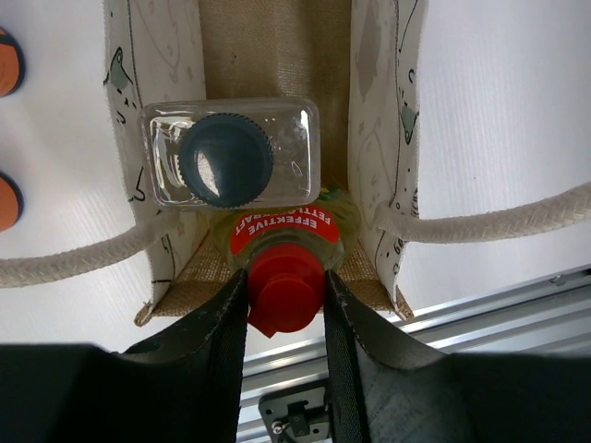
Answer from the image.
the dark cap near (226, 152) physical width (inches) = 1.3
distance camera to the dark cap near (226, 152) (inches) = 5.1
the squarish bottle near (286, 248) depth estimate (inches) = 5.6
